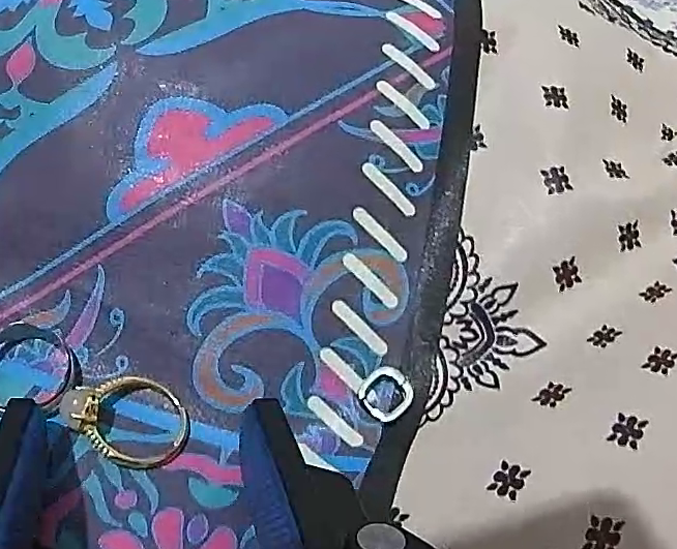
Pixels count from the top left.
how far away is the point at column 268, row 326 from the camera in this shot
(in cm) Format: JSON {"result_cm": 13.0}
How far does the camera sit from the point at column 653, row 285 in cm? Format: JSON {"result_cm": 12.8}
What is the distance between the point at column 75, row 373 and the point at column 194, row 123, measured point to point in cm? Format: JSON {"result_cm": 6.0}
Compute the depth of the point at column 201, row 410 in camera coordinates. (in cm) Format: JSON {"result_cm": 12.3}
The point at column 201, row 410 to the point at column 276, row 377, how far in cm? Format: JSON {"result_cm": 1.7}
How far apart are the point at column 268, row 326 and the point at column 492, row 268 in real space, point to point in cm? Format: JSON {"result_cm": 4.9}
